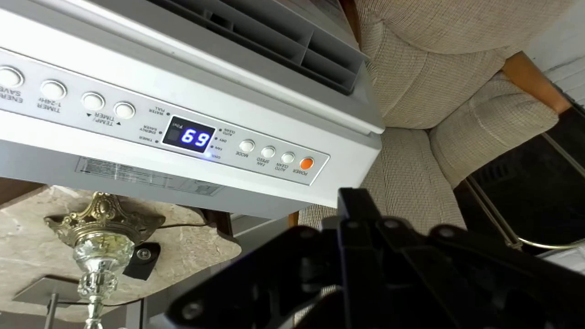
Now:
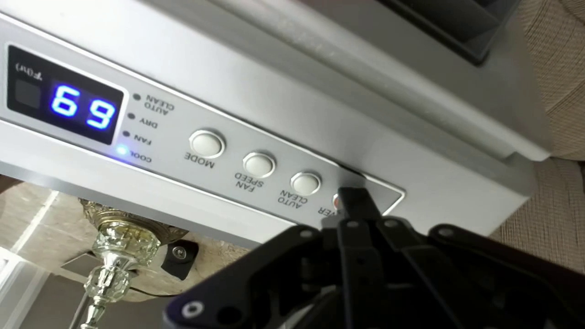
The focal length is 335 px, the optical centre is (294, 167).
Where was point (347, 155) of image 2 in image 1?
[305, 142]
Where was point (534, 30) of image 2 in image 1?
[381, 51]
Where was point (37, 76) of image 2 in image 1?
[180, 126]
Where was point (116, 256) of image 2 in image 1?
[99, 260]
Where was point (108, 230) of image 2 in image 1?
[86, 242]
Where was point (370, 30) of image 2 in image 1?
[308, 91]
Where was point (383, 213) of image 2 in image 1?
[321, 167]
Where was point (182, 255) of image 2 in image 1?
[147, 255]
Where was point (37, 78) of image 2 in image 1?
[180, 128]
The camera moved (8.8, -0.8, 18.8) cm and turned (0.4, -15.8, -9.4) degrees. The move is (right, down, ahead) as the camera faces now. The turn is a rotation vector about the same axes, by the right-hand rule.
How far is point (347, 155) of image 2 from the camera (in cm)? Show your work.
In image 1: (305, 142)
Lens distortion: small
Without the rotation = (305, 142) rotated by (-0.4, 15.8, 9.4) degrees = (404, 153)
Parallax in x = 404 - 347 = 57 px
Pixels from centre = 404 - 294 = 110 px
Depth = (focal length · move right - pixels from centre · move ahead) / parallax = (335 · 8.8 - 110 · 18.8) / 57 = (2948 - 2068) / 57 = 880 / 57 = 15.4 cm
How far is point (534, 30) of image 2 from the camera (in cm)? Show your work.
In image 1: (381, 51)
Lens distortion: small
Without the rotation = (381, 51) rotated by (-0.4, 15.8, 9.4) degrees = (511, 65)
Parallax in y = 65 - 30 = 35 px
Pixels from centre = 65 - 167 = -102 px
Depth = (focal length · move down - pixels from centre · move ahead) / parallax = (335 · (-0.8) - (-102) · 18.8) / 35 = (-268 - (-1917.6)) / 35 = 1649.6 / 35 = 47.1 cm
